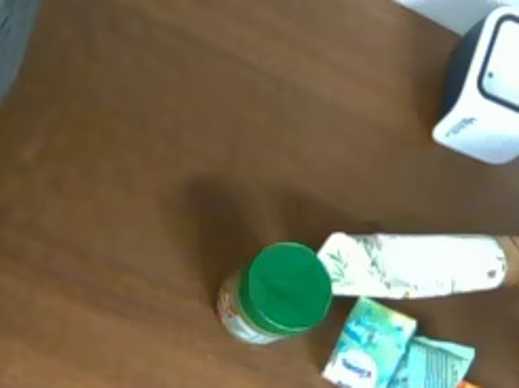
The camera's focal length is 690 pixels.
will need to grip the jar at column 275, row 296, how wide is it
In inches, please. 2.3 inches.
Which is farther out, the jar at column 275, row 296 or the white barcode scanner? The white barcode scanner.
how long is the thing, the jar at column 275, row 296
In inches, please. 3.6 inches.
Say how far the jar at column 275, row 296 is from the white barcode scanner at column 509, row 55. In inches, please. 13.6 inches.
